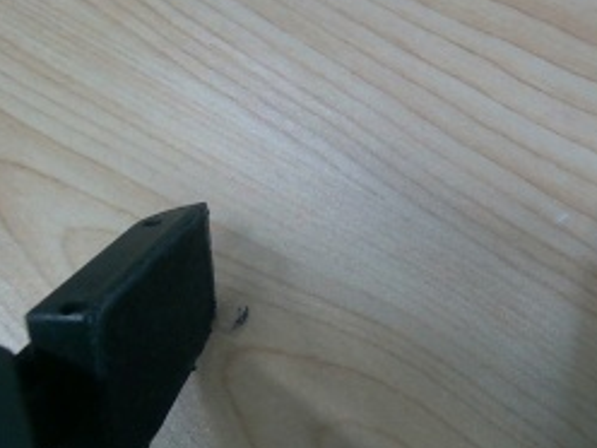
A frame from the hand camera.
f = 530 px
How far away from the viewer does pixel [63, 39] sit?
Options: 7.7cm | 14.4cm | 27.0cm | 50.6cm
14.4cm
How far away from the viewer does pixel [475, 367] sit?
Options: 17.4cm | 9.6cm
9.6cm
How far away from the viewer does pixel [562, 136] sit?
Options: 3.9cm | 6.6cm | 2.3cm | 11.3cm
11.3cm
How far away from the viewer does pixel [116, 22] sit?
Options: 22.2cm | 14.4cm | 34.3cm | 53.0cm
14.4cm
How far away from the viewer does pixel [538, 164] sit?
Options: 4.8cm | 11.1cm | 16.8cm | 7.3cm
11.1cm
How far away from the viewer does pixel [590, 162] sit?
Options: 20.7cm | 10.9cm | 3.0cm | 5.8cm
10.9cm
